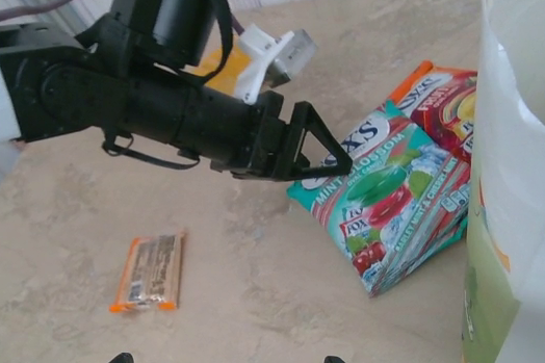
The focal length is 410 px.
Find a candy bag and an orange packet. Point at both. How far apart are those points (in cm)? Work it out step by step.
Candy bag: pixel (390, 213), depth ≈ 33.9 cm
Orange packet: pixel (152, 270), depth ≈ 45.1 cm
Offset in the image plane ≈ 22.4 cm
Depth offset = 45.1 - 33.9 = 11.2 cm
Total distance = √(offset in the image plane² + depth offset²) = √(22.4² + 11.2²) = 25.0 cm
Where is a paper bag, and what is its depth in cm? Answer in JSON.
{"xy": [511, 362], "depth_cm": 16.3}
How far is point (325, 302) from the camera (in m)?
0.366
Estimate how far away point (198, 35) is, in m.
0.277
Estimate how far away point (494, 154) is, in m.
0.108
